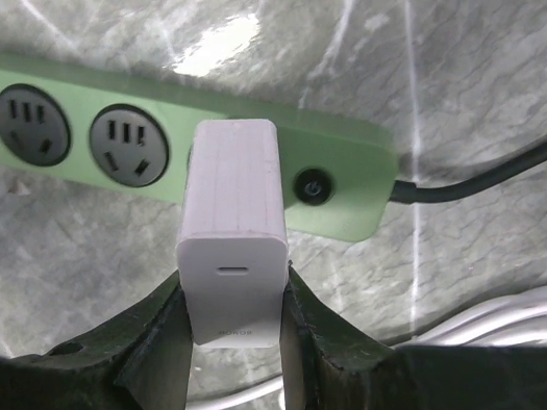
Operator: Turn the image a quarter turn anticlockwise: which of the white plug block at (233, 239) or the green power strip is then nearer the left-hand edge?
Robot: The green power strip.
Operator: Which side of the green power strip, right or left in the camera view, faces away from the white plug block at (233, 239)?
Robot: Right.
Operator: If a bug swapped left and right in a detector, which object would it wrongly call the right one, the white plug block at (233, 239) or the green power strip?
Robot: The white plug block.
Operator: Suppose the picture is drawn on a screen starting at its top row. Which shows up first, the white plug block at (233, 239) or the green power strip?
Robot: The green power strip.
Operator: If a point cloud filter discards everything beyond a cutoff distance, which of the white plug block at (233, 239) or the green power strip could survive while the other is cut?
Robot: The white plug block.
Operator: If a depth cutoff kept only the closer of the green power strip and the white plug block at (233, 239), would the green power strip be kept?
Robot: No.
